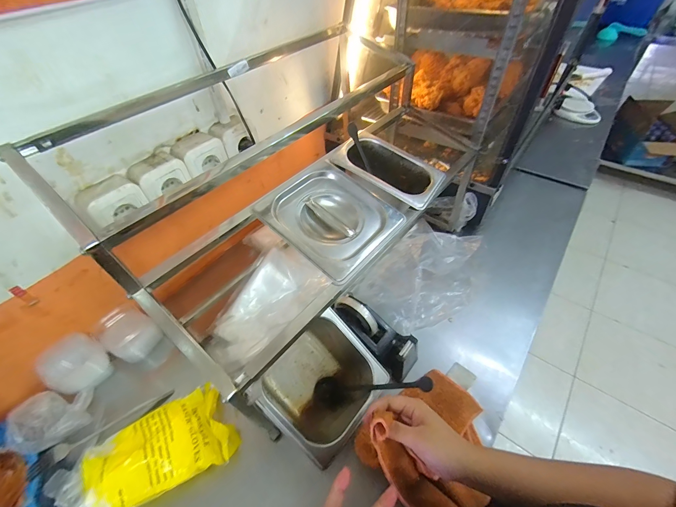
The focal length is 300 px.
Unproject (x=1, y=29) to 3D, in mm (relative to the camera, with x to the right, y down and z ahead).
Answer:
(-369, -246, 333)

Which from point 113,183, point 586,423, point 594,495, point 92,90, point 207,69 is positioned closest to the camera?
point 594,495

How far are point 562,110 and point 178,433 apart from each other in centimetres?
145.3

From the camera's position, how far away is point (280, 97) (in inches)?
27.06

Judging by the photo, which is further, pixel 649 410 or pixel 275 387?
pixel 649 410

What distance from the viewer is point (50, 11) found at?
36.2 cm

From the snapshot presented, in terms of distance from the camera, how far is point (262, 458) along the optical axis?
0.468m

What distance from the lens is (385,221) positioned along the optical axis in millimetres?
460

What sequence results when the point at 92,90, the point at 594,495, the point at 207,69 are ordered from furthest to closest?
1. the point at 207,69
2. the point at 92,90
3. the point at 594,495

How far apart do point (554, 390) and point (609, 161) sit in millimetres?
1653

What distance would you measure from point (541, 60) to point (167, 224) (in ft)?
2.396

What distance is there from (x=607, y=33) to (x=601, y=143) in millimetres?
997

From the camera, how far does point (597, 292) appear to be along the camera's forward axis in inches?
59.72

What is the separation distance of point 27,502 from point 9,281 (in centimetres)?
30.6

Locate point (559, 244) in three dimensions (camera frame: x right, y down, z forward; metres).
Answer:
(0.531, -0.023, 0.728)

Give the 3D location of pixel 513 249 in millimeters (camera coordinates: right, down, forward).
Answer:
(423, -9, 728)

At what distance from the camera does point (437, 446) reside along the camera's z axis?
32.8cm

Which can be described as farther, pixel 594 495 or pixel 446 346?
pixel 446 346

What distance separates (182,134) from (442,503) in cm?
70.5

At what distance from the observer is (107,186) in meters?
0.462

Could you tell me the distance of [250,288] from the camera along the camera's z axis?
0.629 metres

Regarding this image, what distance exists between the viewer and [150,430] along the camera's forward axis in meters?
0.461

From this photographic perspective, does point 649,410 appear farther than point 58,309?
Yes
